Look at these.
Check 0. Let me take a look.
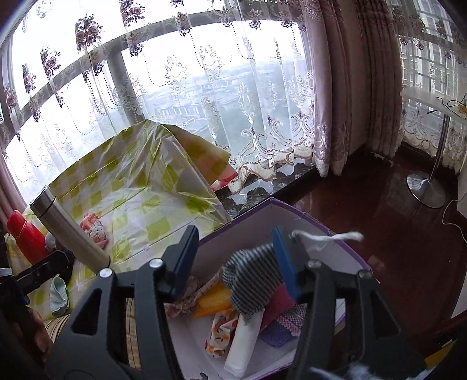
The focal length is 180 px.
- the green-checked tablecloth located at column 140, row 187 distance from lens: 52 centimetres.
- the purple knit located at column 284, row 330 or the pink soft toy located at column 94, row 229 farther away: The pink soft toy.
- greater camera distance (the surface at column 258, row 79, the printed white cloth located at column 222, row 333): The surface at column 258, row 79.
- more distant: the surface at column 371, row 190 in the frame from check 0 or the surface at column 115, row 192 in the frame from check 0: The surface at column 371, row 190 in the frame from check 0.
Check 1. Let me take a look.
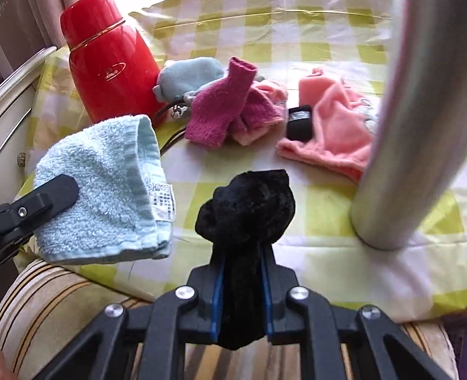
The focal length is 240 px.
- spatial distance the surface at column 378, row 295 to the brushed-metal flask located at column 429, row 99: 14 centimetres.
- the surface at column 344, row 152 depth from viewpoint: 20 centimetres.
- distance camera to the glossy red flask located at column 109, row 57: 24 centimetres.
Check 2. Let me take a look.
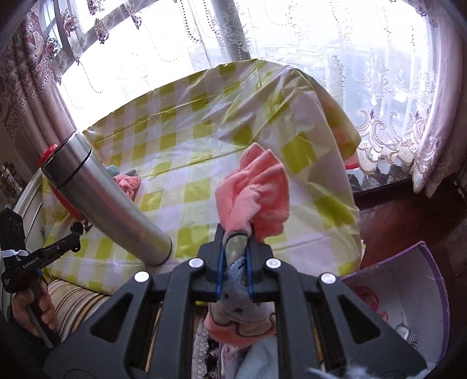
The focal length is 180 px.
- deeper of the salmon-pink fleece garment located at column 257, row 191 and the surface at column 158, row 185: The surface at column 158, row 185.
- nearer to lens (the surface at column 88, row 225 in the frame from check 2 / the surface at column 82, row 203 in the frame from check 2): The surface at column 82, row 203 in the frame from check 2.
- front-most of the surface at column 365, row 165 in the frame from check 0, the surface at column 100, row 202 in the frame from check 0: The surface at column 100, row 202 in the frame from check 0.
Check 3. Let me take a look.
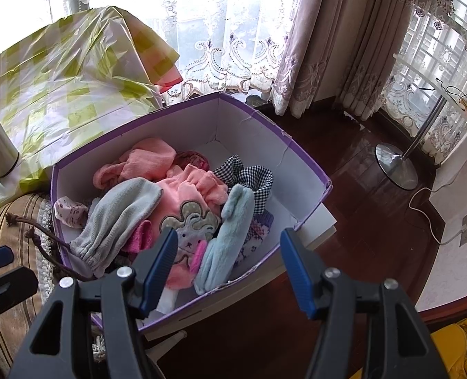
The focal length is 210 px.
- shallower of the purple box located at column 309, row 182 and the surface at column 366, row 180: The purple box located at column 309, row 182.
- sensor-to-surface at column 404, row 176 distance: 111 centimetres.
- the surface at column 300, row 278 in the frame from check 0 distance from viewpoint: 7 centimetres.
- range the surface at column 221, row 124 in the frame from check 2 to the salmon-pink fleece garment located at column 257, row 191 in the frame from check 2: 39 centimetres.
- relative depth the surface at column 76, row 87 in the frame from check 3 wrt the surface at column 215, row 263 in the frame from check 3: 14 centimetres.
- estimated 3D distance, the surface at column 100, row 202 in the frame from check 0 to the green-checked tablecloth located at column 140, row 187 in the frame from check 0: 20 centimetres.
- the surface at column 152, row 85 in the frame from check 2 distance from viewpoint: 58 centimetres.
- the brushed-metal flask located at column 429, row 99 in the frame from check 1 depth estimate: 7 centimetres.
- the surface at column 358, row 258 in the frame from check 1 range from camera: 16 centimetres.
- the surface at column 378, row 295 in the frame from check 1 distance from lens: 14 centimetres.
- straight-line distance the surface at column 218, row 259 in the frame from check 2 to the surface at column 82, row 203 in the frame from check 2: 16 centimetres.
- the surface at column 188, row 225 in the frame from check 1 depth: 22 centimetres.
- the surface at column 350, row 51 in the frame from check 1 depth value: 35 centimetres.
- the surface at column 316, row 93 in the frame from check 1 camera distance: 24 centimetres.
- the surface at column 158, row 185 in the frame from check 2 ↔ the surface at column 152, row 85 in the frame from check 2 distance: 46 centimetres.
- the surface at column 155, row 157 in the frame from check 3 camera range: 28 centimetres.
